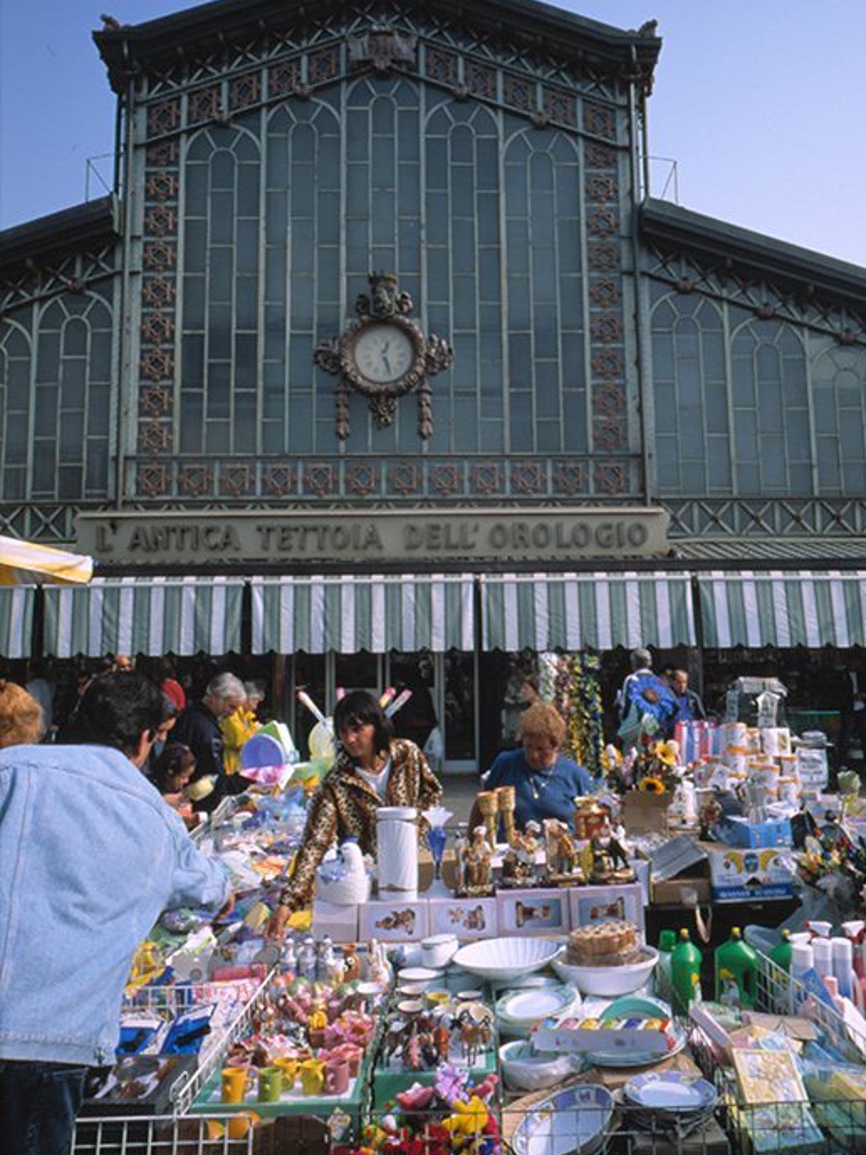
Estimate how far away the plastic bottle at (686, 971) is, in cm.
364.3
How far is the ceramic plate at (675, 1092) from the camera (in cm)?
276.6
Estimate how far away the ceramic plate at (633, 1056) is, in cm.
298.6
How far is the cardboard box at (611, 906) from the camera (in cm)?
404.7
